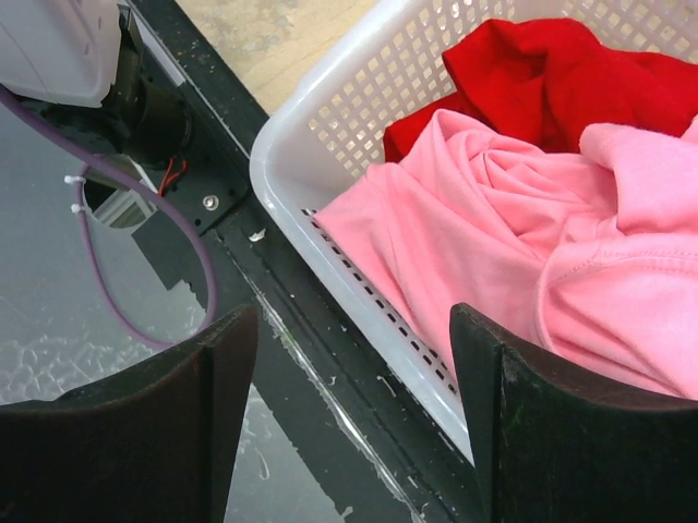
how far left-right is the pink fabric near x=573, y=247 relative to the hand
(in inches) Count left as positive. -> -3.8
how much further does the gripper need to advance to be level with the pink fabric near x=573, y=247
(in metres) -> 0.041
